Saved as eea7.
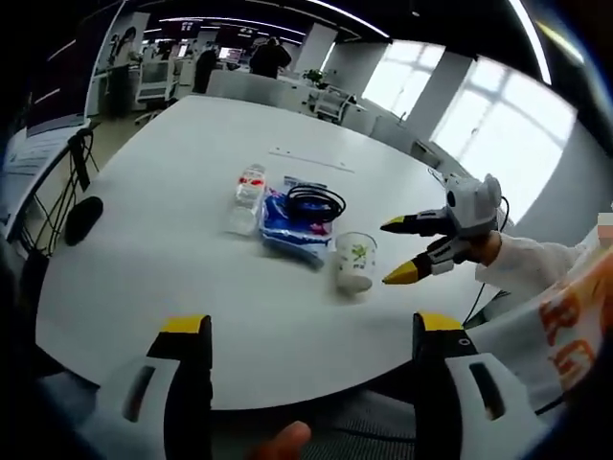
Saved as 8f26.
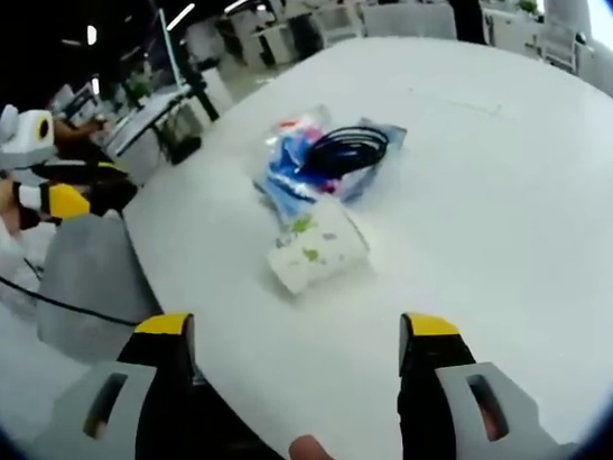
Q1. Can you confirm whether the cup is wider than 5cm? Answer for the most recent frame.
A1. Yes.

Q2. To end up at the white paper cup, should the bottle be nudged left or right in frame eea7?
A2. right

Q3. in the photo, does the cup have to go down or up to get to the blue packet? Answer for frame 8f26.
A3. up

